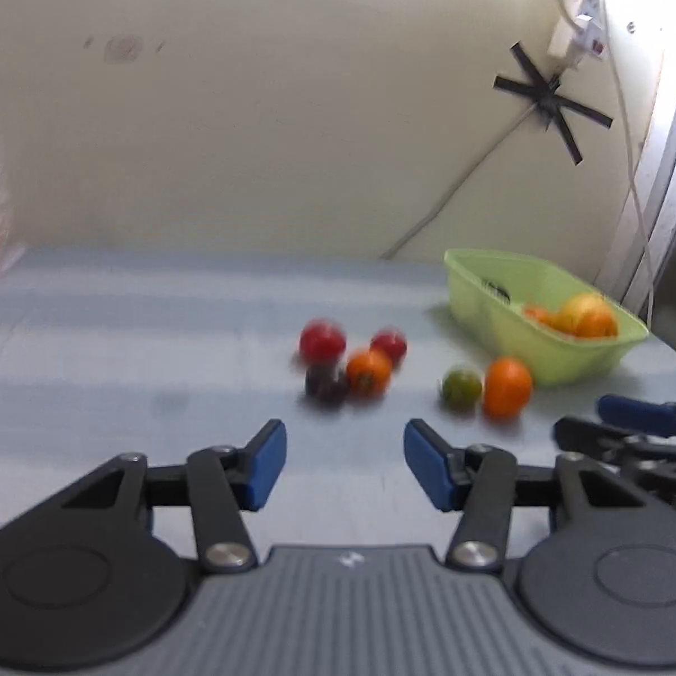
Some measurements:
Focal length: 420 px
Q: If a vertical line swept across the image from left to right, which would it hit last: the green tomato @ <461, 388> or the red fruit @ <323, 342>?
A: The green tomato.
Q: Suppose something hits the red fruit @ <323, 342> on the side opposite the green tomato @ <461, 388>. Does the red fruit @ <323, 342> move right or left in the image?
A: Right.
